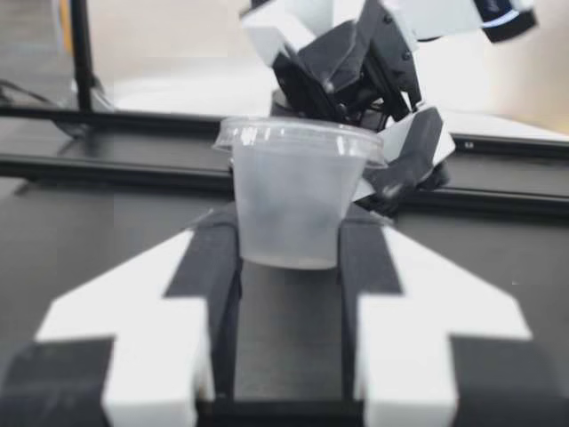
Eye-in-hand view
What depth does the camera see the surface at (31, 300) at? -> 442 millimetres
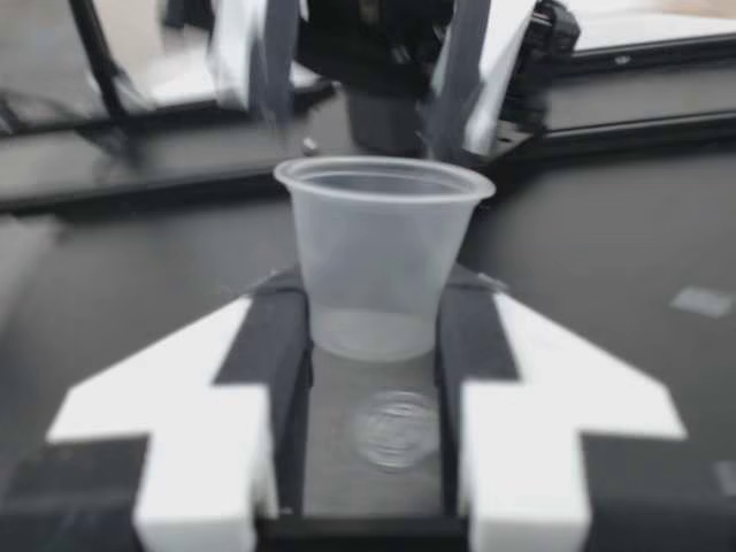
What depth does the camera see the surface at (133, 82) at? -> 805 millimetres
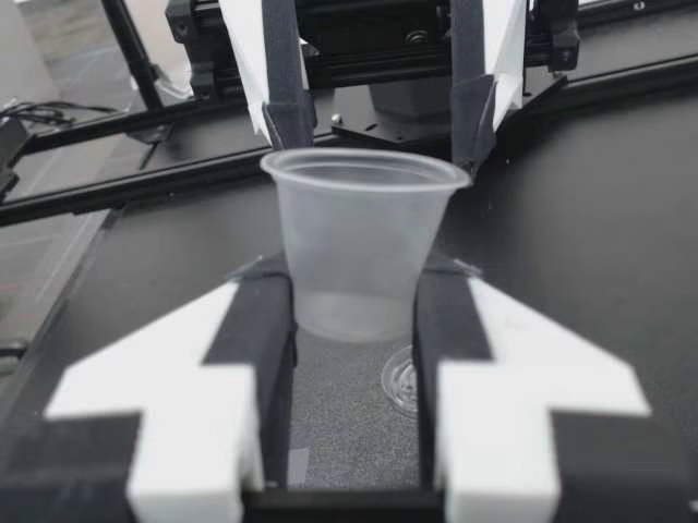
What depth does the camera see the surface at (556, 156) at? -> 526 millimetres
